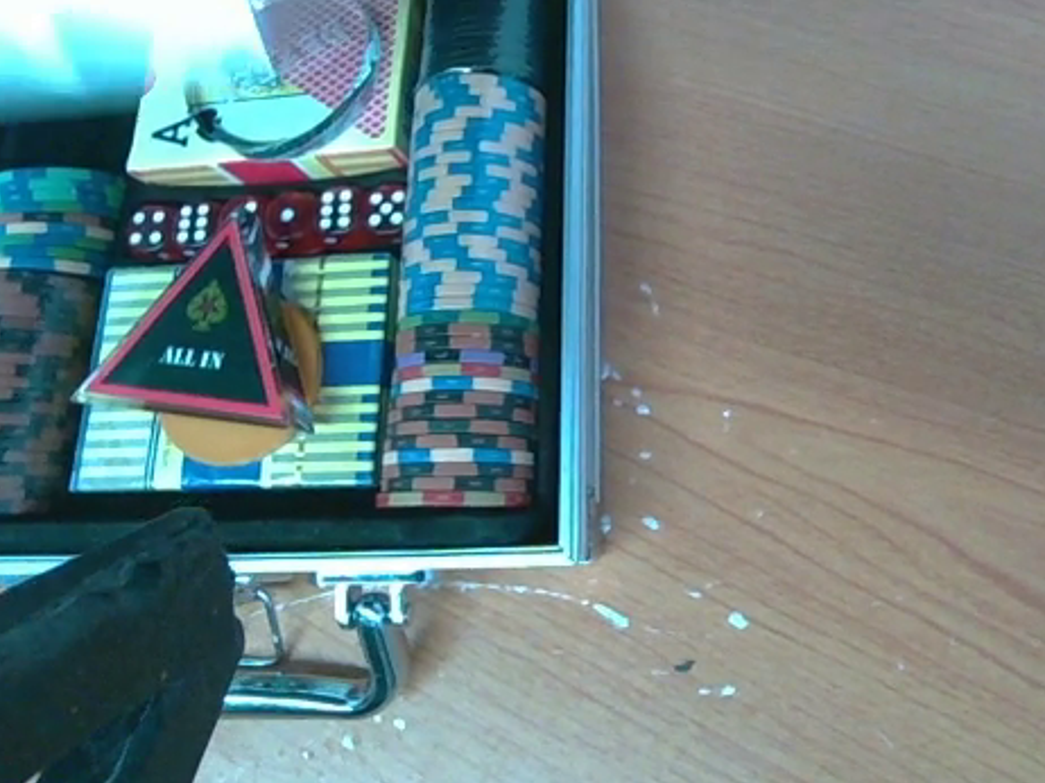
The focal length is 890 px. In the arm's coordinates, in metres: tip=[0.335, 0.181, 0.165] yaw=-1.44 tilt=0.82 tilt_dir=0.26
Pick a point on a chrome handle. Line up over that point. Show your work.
Chrome handle: at (286, 691)
Spot straight below the gripper: (749, 565)
Error right in the image ~ -0.128 m
Error up in the image ~ -0.034 m
Image right, in the arm's axes = (cos(yaw), sin(yaw)) = (cos(-1.44), sin(-1.44)) = (0.130, -0.991)
Image up, in the arm's axes = (-sin(yaw), cos(yaw)) = (0.991, 0.130)
Move = error right * image right + error up * image up = -0.128 * (0.130, -0.991) + (-0.034) * (0.991, 0.130) = (-0.050, 0.122) m
Goal = tip + move = (0.335, 0.181) + (-0.050, 0.122) = (0.285, 0.303) m
Length of the move = sqrt((-0.050)**2 + 0.122**2) = 0.132 m
Lined up to begin with (within 0.02 m)? 0.132 >= 0.02, so no
